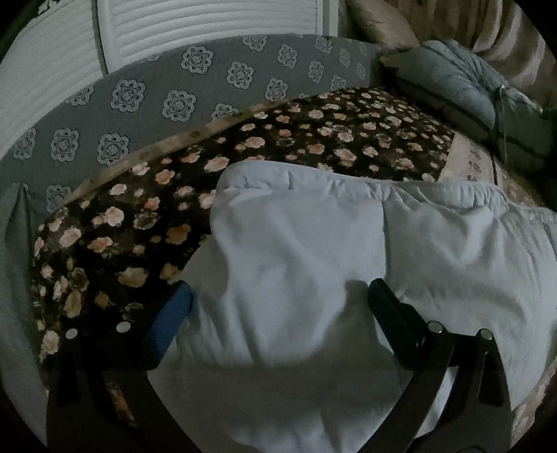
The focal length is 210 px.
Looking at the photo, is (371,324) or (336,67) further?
(336,67)

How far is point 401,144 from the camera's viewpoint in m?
0.44

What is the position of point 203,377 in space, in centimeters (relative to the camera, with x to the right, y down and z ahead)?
(-3.9, 8.1, 8.6)

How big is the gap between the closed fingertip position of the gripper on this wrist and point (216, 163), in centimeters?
30.4

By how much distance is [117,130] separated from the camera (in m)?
0.33

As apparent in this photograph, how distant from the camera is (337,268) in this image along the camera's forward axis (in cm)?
11.9

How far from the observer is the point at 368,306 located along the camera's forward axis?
10.5 centimetres

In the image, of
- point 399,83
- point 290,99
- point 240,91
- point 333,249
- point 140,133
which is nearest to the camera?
point 333,249

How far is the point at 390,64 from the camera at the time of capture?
2.247 ft

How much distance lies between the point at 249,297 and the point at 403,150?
0.49 metres

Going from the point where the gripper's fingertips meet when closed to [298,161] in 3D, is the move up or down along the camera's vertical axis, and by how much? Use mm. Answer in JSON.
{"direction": "up", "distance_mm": 146}

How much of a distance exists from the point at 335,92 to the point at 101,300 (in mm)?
823

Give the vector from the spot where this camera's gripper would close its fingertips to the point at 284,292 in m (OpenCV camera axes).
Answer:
(0.003, 0.001, -0.023)

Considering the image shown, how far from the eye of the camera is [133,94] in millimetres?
321

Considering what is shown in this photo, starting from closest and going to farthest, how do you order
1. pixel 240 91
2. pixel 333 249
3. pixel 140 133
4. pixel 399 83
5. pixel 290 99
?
1. pixel 333 249
2. pixel 140 133
3. pixel 240 91
4. pixel 290 99
5. pixel 399 83

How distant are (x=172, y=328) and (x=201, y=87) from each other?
1.679 ft

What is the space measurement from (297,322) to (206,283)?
5.4 centimetres

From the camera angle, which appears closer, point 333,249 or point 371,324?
point 371,324

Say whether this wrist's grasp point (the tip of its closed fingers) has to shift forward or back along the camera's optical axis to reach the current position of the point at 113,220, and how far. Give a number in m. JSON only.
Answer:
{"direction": "forward", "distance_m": 0.145}

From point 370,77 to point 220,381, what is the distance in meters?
1.06

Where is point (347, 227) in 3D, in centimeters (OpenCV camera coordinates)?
(4.7, 0.3, 14.0)

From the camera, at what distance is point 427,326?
0.200 feet

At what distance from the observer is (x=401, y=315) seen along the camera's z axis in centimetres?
7.3

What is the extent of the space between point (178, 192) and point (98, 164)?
233mm

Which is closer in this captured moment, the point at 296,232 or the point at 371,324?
the point at 371,324

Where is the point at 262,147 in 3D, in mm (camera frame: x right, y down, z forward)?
(-32, -147, 406)

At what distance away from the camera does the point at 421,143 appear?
451 mm
